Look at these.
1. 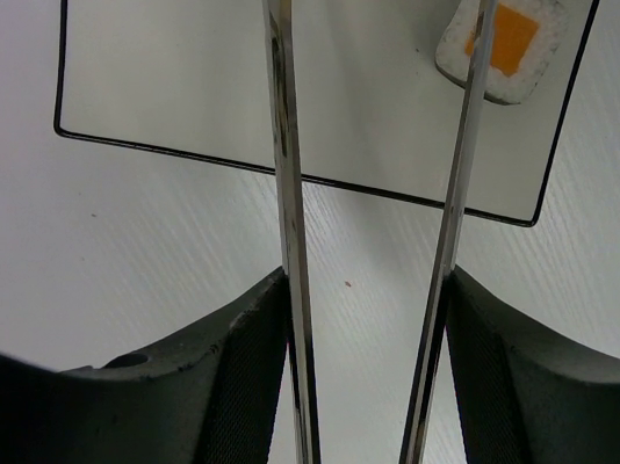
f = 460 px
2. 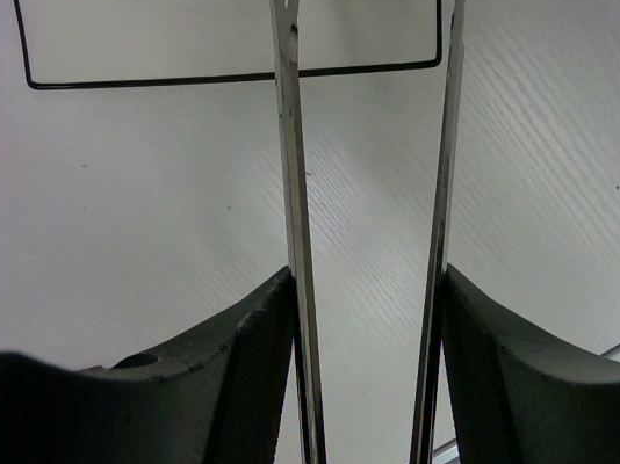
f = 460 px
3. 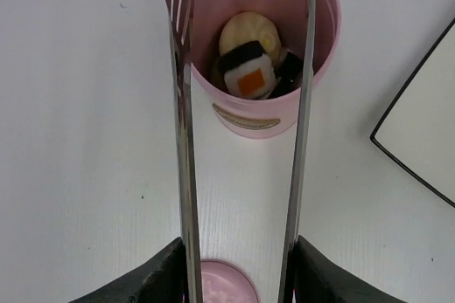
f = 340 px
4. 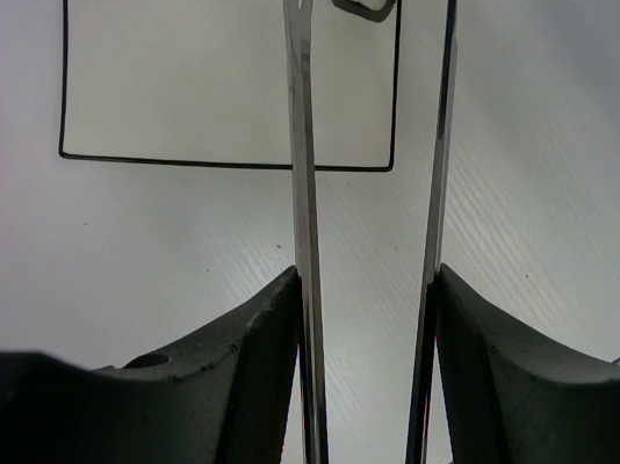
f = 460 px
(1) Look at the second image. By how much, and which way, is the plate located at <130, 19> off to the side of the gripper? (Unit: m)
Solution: 0.124 meters to the left to line up with the plate located at <130, 19>.
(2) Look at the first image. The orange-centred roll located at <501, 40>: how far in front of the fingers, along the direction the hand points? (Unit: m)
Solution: Looks like 0.079 meters.
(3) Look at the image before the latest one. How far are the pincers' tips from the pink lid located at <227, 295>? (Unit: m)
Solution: Something like 0.227 meters.
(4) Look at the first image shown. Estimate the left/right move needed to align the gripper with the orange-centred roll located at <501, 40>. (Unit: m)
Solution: Something like 0.052 meters to the right.
